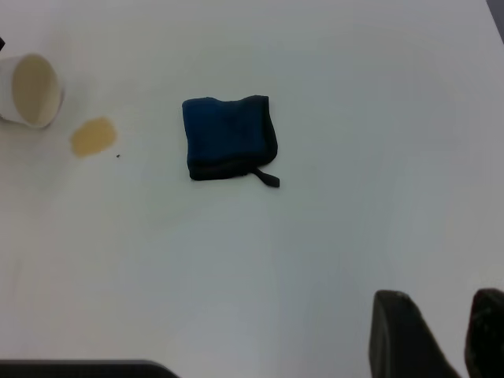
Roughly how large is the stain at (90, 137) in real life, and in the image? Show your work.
Physical size ≈ 5.6 cm
Edge pixels: (71, 142), (115, 131)
Apparent size = sqrt((115 - 71)^2 + (142 - 131)^2) = 45 px
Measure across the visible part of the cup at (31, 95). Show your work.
Physical size ≈ 8.9 cm
Edge pixels: (31, 53), (31, 127)
Apparent size = 127 - 53 = 74 px
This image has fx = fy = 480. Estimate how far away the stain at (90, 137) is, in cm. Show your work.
Distance from the camera = focal length * physical size / apparent size = 480 * 5.6 / 45 = 59.7 cm
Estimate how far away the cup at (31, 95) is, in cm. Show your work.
Distance from the camera = focal length * physical size / apparent size = 480 * 8.9 / 74 = 57.7 cm
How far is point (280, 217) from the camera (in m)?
0.53
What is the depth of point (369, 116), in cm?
59.9
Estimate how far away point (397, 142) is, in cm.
57.4
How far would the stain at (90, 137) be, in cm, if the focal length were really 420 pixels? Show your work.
Distance from the camera = focal length * physical size / apparent size = 420 * 5.6 / 45 = 52.3 cm
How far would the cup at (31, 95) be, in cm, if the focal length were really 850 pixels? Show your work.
Distance from the camera = focal length * physical size / apparent size = 850 * 8.9 / 74 = 102.2 cm
